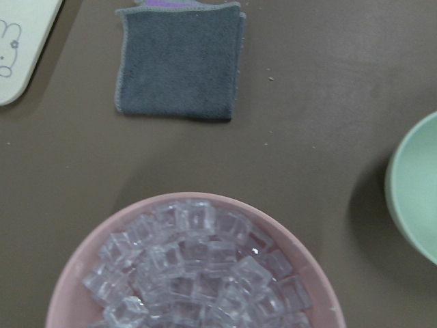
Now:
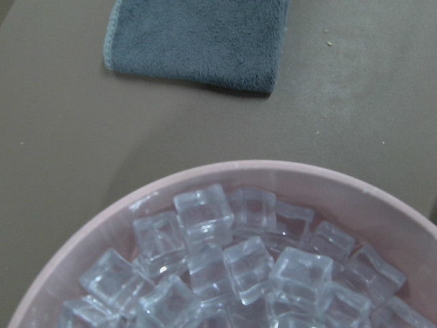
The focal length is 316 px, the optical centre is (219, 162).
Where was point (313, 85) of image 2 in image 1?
[260, 110]
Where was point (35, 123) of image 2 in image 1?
[74, 152]
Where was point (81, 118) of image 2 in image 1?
[104, 146]
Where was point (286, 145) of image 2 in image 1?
[243, 154]
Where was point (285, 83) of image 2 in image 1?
[240, 110]
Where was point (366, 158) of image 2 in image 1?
[300, 158]
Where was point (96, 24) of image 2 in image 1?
[109, 80]
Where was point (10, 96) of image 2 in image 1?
[57, 135]
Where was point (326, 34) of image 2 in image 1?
[268, 72]
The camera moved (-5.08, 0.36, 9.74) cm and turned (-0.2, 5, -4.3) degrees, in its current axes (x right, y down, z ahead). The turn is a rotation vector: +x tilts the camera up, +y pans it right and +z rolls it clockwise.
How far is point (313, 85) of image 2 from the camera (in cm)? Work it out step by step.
In image 1: (260, 110)
Lens distortion: small
With the camera's turn undone = (260, 110) rotated by (0.2, -5, 4.3) degrees = (236, 111)
Shift in x = 236 − 313 = -77 px
Pixels from centre = 236 − 219 = 17 px
Depth = (focal length × move right − pixels from centre × move ahead) ÷ shift = (316 × (-5.08) − 17 × 9.74) ÷ (-77) = (-1605.28 − 165.58) ÷ (-77) = -1770.86 ÷ (-77) = 23.0 cm
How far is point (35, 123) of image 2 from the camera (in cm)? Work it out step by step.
In image 1: (74, 152)
Lens distortion: small
With the camera's turn undone = (74, 152) rotated by (0.2, -5, 4.3) degrees = (40, 138)
Shift in y = 138 − 123 = 15 px
Pixels from centre = 138 − 162 = -24 px
Depth = (focal length × move down − pixels from centre × move ahead) ÷ shift = (316 × 0.36 − (-24) × 9.74) ÷ 15 = (113.76 − (-233.76)) ÷ 15 = 347.52 ÷ 15 = 23.2 cm
